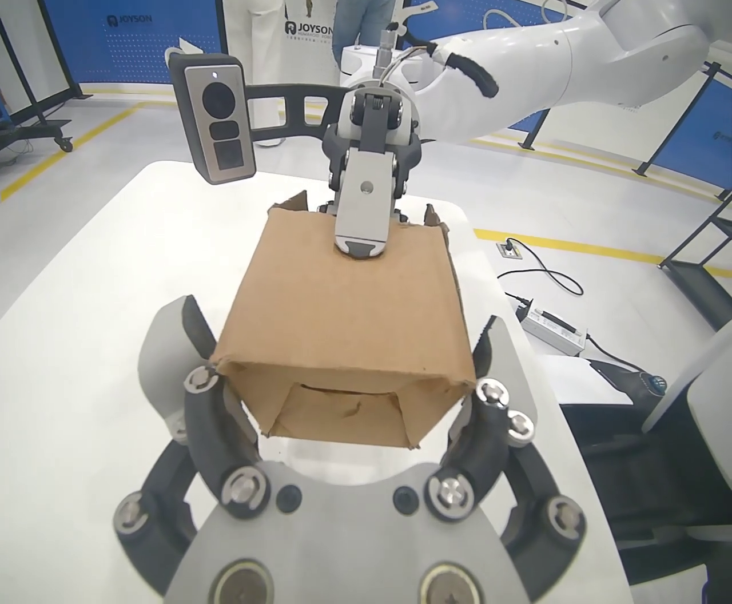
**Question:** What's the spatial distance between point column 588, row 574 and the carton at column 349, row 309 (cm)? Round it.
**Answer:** about 30 centimeters

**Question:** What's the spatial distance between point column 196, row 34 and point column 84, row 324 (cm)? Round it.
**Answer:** about 307 centimeters

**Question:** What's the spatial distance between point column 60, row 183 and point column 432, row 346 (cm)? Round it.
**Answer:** about 226 centimeters

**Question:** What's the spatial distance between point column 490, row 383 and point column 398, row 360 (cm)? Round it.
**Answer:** about 3 centimeters

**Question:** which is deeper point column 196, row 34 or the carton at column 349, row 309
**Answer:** point column 196, row 34

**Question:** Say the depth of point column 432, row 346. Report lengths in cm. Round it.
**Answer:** about 9 centimeters

